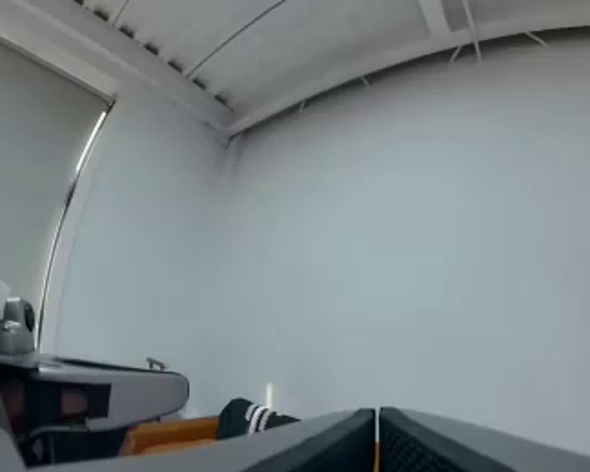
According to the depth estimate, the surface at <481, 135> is 105 centimeters from the camera.
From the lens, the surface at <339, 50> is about 168 centimeters away.
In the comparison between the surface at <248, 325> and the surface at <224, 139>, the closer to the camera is the surface at <248, 325>.
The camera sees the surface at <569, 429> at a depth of 47 centimeters.
